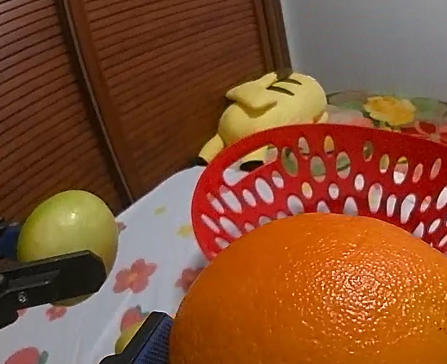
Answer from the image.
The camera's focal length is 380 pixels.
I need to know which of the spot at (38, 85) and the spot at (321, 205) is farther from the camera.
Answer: My answer is the spot at (38, 85).
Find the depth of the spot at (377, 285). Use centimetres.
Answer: About 6.8 centimetres from the camera.
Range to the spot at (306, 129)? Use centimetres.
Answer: Looks like 39.3 centimetres.
